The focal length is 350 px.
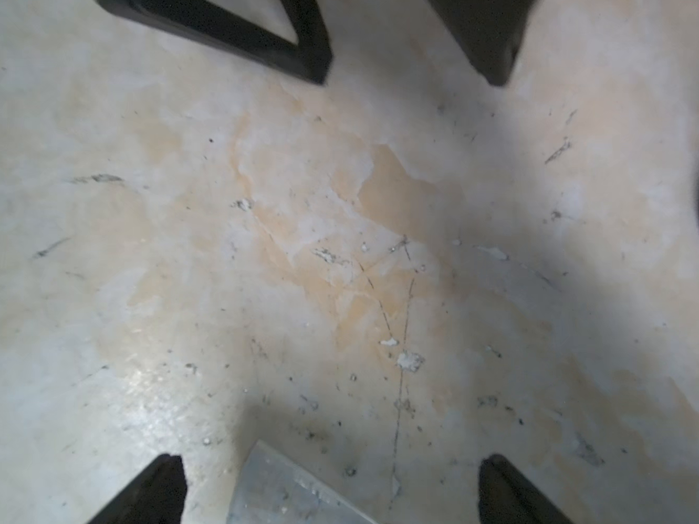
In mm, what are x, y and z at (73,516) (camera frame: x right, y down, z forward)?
(-95, 82, 112)

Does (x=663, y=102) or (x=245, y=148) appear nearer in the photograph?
(x=245, y=148)

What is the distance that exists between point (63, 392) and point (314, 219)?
4.32 inches

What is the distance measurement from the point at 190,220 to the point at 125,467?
0.284ft

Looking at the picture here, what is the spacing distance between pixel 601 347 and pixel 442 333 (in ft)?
0.222

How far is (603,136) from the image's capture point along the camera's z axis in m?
0.169

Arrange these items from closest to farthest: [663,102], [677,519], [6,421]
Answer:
[6,421] < [677,519] < [663,102]

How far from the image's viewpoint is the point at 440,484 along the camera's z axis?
0.133m

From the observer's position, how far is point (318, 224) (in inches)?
5.61

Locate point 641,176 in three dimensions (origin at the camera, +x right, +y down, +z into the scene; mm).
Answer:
(130, -35, 169)

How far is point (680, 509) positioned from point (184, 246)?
219mm

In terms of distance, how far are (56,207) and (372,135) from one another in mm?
128

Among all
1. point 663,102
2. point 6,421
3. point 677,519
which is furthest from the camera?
point 663,102

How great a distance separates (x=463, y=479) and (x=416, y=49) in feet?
0.553

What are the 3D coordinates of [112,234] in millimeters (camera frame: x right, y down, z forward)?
(-91, -10, 129)

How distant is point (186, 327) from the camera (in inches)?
5.04

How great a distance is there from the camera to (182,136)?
14.0 centimetres

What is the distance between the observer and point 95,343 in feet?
0.401

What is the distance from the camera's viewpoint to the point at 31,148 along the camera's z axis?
0.426 feet

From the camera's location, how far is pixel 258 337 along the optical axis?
132 millimetres

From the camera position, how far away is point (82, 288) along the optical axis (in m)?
0.124

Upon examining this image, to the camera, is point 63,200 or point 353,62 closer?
point 63,200
